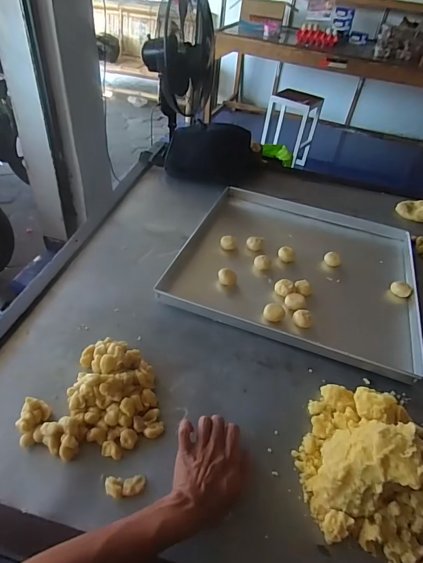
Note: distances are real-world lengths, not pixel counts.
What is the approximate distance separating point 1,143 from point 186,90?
54.97 inches

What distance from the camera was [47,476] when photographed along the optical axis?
472mm

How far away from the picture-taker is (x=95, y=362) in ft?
1.927

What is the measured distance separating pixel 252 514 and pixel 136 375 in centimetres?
25.9

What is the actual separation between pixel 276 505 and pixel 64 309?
0.491 meters

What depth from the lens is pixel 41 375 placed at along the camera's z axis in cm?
58.5

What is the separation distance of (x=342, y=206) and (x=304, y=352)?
684 mm

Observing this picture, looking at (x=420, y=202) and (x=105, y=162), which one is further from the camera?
(x=105, y=162)

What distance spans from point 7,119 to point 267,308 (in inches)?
86.16

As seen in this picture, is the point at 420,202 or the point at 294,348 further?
the point at 420,202

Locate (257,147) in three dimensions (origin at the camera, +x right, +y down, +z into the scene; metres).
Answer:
(0.146, -0.427, 1.198)

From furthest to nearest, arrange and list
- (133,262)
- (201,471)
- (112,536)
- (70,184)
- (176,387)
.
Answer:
(70,184) > (133,262) > (176,387) > (201,471) > (112,536)

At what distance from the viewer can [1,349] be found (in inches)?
24.28

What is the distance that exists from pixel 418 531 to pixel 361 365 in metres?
0.256

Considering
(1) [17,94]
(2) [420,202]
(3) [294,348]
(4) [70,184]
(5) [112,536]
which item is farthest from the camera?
(4) [70,184]

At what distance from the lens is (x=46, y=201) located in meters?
1.771

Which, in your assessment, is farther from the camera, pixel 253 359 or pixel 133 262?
pixel 133 262

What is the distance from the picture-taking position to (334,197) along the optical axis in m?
1.204

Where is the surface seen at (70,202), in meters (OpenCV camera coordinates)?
(-0.662, -0.366, 1.719)

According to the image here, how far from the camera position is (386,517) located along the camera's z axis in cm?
46.1

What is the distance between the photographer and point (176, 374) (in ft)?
2.034

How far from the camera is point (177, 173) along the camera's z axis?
1.113 meters

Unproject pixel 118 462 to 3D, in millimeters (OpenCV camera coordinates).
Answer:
(-130, 255, 499)
